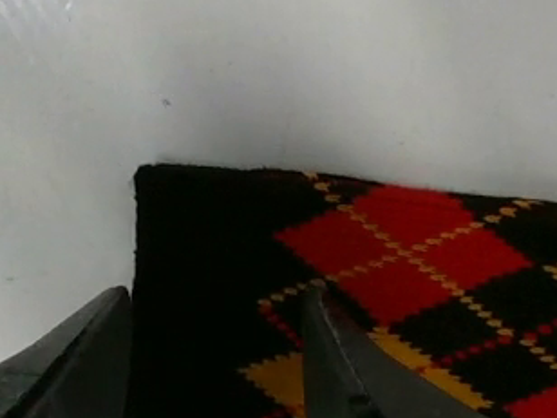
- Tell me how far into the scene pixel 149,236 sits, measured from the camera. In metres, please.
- About 0.159m from the camera.
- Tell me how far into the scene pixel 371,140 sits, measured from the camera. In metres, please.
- About 0.161m from the camera.
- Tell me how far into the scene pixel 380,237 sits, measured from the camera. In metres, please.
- About 0.159m from the camera.
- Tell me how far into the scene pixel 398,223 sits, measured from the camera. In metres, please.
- About 0.159m from the camera.
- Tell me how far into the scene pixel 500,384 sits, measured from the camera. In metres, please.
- About 0.176m from the camera.
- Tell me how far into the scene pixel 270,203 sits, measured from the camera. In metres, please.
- About 0.156m from the camera.
